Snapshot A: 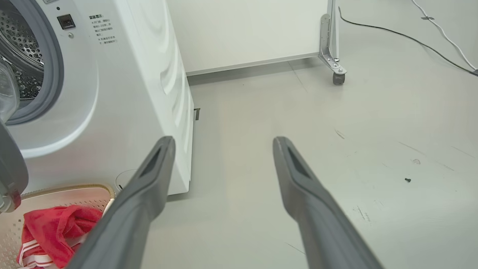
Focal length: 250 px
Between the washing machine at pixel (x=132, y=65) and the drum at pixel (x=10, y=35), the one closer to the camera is the washing machine.
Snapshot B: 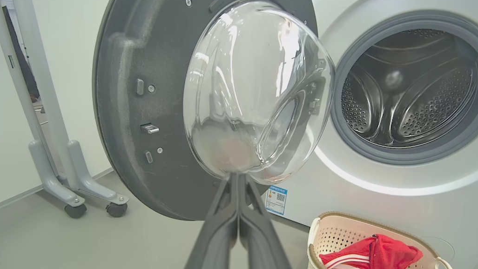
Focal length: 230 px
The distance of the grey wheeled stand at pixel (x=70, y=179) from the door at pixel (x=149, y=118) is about 714 millimetres.
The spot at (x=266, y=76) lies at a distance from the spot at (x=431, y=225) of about 571 millimetres.
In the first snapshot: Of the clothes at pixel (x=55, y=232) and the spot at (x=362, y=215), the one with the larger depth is the spot at (x=362, y=215).
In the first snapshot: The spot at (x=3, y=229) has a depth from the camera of 468 millimetres.
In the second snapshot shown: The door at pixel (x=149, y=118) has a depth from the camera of 246 millimetres.
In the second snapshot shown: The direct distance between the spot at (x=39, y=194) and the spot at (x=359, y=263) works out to 1047 millimetres.
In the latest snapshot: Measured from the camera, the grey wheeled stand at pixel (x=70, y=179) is 750 millimetres away.
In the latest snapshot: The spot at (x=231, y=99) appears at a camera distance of 278 millimetres.
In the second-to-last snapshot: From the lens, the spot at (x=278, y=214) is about 593 millimetres away.
